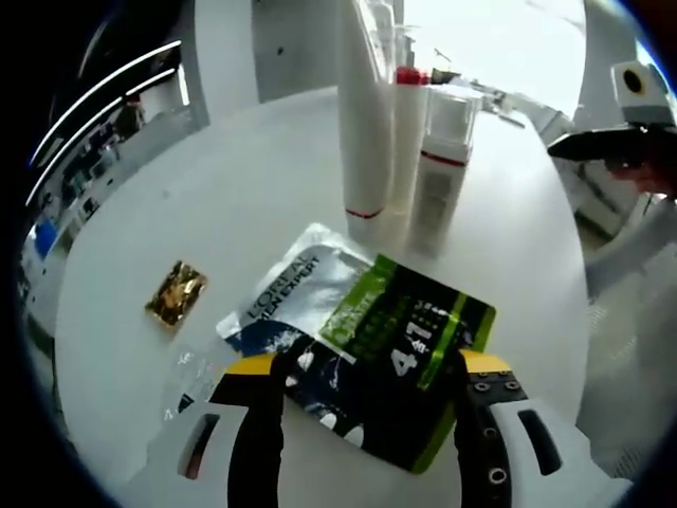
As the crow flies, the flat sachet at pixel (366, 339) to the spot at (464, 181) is 23.4 centimetres.
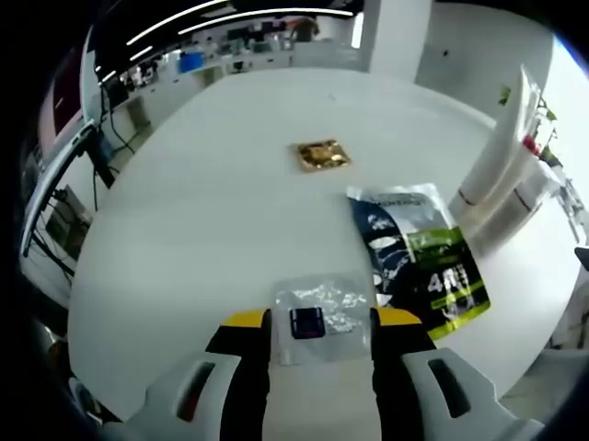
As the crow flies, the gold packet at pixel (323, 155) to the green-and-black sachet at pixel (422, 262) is 16.7 centimetres.
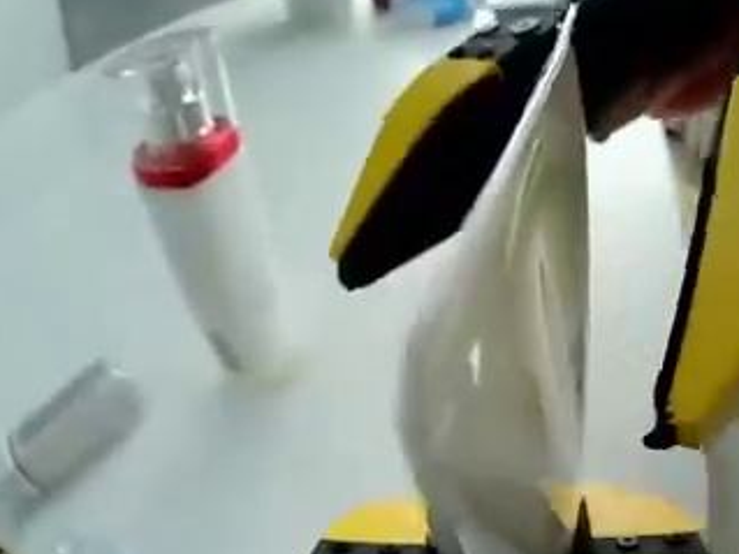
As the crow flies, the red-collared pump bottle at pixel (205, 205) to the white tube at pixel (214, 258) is 2.3 centimetres.
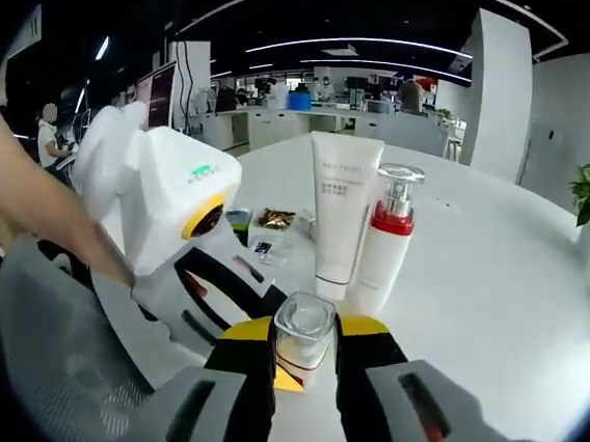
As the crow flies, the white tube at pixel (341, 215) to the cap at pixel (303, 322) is 11.1 centimetres.
